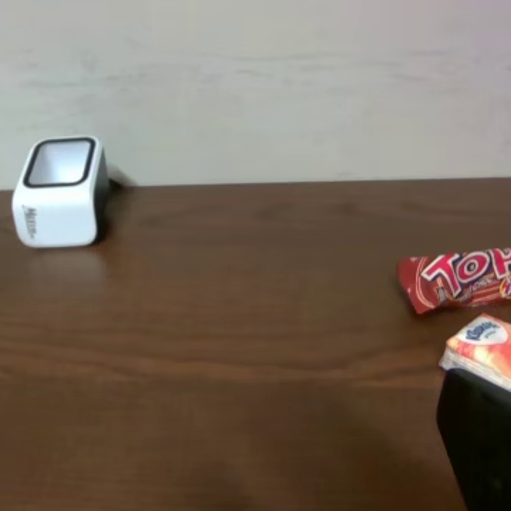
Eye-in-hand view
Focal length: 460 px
Prompt: Could you estimate how far the snack packet at column 467, row 278 is from the fingertips of the gripper?
Response: Distance from the fingertips to the snack packet at column 467, row 278: 330 millimeters.

Prompt: Quick check: fingertips to the small orange packet at column 496, row 349, along the approach axis, how far?
Response: The small orange packet at column 496, row 349 lies ahead of the gripper tips, along the gripper axis, by 164 millimeters.

Prompt: Please report the left/right offset of the small orange packet at column 496, row 349 from the gripper.
Response: The off-center distance of the small orange packet at column 496, row 349 from the gripper centerline is 188 millimeters to the right.

